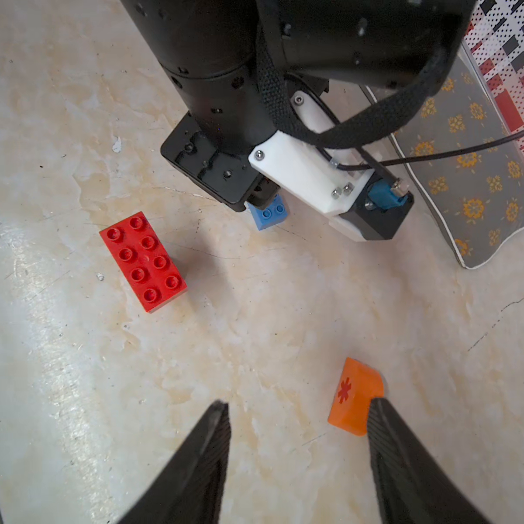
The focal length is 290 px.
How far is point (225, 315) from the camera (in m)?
0.298
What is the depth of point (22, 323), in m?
0.248
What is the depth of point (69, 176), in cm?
28.3
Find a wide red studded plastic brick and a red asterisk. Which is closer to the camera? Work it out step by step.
Wide red studded plastic brick: pixel (131, 241), depth ≈ 21.4 cm
Red asterisk: pixel (346, 383), depth ≈ 30.3 cm
Comparison: 21.4 < 30.3
Closer: wide red studded plastic brick
